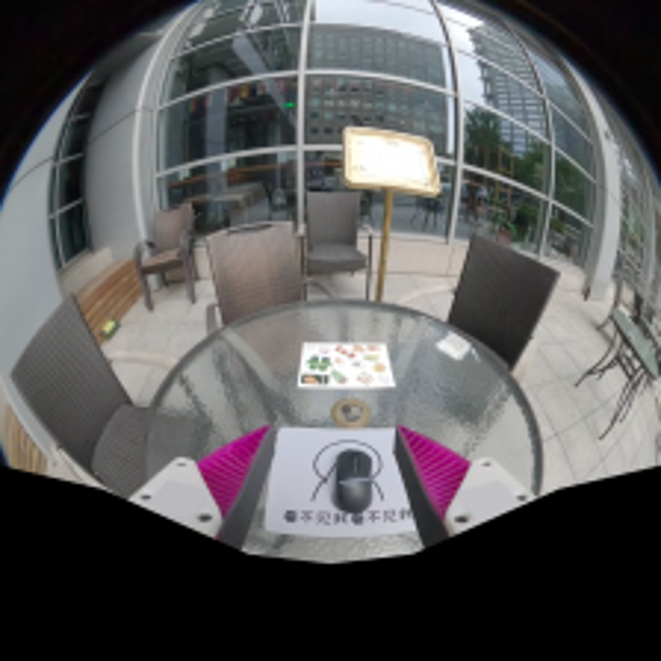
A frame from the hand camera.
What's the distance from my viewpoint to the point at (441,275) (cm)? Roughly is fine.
305 cm
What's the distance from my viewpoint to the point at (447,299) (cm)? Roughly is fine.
254 cm
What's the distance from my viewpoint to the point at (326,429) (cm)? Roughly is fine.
47 cm
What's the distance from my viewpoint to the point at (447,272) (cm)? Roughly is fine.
303 cm
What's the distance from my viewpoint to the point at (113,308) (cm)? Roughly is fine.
204 cm
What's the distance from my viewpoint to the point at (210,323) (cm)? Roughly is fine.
100 cm
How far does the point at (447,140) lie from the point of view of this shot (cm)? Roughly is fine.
213 cm
